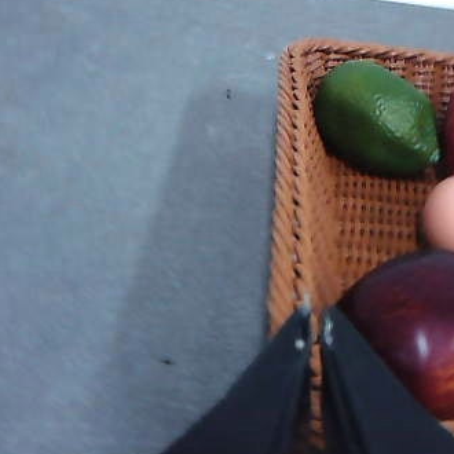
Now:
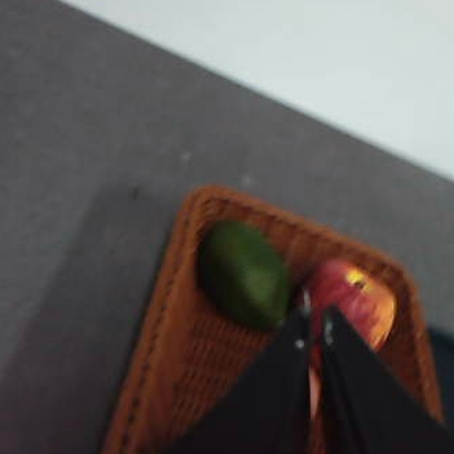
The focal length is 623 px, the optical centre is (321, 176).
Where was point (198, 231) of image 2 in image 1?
[308, 86]
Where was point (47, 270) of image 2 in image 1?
[156, 171]
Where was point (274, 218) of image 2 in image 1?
[388, 54]
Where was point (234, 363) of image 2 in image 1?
[395, 212]
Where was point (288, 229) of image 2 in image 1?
[408, 63]
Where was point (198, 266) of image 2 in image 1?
[318, 123]
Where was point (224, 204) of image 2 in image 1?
[327, 54]
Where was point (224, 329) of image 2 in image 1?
[371, 184]
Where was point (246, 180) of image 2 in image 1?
hidden
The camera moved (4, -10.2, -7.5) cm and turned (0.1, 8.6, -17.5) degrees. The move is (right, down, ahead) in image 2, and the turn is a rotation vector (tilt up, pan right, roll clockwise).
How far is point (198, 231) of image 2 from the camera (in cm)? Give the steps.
In image 1: (308, 86)
Lens distortion: small
Without the rotation = (308, 86) rotated by (-0.1, -8.6, 17.5) degrees = (243, 72)
Disparity in y = 72 - 231 = -159 px
Pixels from centre = 72 - 176 = -104 px
Depth = (focal length * move down - pixels from centre * move ahead) / disparity = (623 * (-10.2) - (-104) * (-7.5)) / (-159) = (-6354.6 - 780) / (-159) = -7134.6 / (-159) = 44.9 cm
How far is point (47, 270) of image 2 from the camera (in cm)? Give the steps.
In image 1: (156, 171)
Lens distortion: small
Without the rotation = (156, 171) rotated by (-0.1, -8.6, 17.5) degrees = (62, 105)
Disparity in y = 105 - 270 = -165 px
Pixels from centre = 105 - 176 = -71 px
Depth = (focal length * move down - pixels from centre * move ahead) / disparity = (623 * (-10.2) - (-71) * (-7.5)) / (-165) = (-6354.6 - 532.5) / (-165) = -6887.1 / (-165) = 41.7 cm
